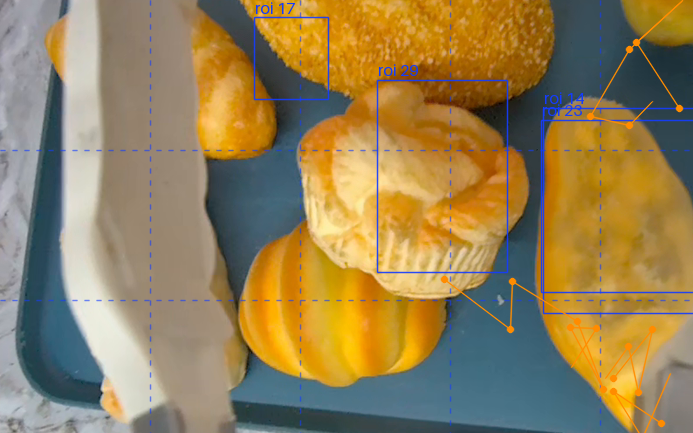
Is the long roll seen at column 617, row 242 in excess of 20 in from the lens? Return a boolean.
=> false
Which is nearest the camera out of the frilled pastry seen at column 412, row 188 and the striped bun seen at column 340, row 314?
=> the frilled pastry
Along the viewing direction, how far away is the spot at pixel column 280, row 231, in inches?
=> approx. 11.8 in
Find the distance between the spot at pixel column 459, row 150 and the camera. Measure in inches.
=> approx. 9.0 in
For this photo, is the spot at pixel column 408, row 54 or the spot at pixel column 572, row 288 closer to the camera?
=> the spot at pixel column 572, row 288
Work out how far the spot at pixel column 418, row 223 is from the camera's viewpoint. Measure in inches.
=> approx. 7.9 in
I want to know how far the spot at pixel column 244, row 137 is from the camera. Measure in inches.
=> approx. 11.3 in
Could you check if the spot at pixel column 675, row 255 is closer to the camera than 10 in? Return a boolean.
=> true
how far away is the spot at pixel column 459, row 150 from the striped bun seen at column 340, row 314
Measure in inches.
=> approx. 2.9 in
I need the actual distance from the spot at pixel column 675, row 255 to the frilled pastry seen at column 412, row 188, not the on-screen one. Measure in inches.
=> approx. 3.8 in
